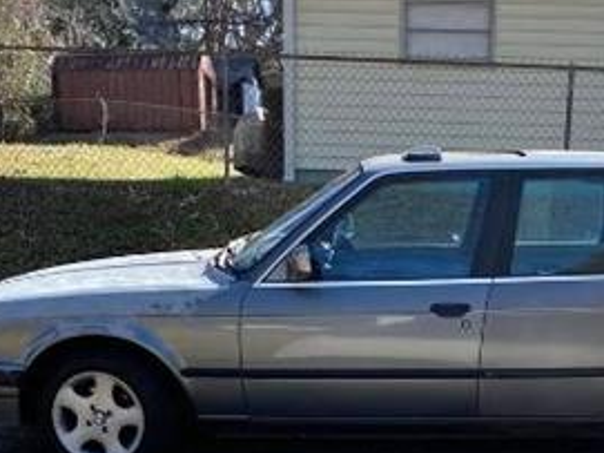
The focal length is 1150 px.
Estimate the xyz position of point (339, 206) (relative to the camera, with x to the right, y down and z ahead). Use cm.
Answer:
(18, -9, 540)

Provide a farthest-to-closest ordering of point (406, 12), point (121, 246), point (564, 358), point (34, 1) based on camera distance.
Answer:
1. point (34, 1)
2. point (406, 12)
3. point (121, 246)
4. point (564, 358)

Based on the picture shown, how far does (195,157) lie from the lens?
21547 millimetres

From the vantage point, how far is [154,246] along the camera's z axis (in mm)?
10939

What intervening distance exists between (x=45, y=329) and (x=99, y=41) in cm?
3838

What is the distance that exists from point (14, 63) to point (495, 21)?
1654 centimetres

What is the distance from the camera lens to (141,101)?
103 feet

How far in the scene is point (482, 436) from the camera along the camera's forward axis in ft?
17.5

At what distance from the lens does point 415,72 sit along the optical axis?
13.3 meters

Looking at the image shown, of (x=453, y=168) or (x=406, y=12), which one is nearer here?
(x=453, y=168)

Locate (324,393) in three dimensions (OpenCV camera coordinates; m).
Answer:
(0.10, 0.77, 5.28)

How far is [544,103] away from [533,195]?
317 inches

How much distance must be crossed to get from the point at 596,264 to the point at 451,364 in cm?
83

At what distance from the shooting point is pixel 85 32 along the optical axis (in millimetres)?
42219

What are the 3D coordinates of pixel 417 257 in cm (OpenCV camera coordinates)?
(54, 14, 539)

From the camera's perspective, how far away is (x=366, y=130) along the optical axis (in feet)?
43.7

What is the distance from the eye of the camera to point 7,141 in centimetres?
2521

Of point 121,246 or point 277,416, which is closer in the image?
point 277,416

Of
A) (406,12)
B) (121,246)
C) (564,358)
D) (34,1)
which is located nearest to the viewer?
(564,358)

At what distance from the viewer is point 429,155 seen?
18.2 feet

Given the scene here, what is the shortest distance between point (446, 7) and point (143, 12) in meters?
33.2

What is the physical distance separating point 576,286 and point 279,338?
1372 millimetres

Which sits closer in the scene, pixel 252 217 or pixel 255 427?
pixel 255 427
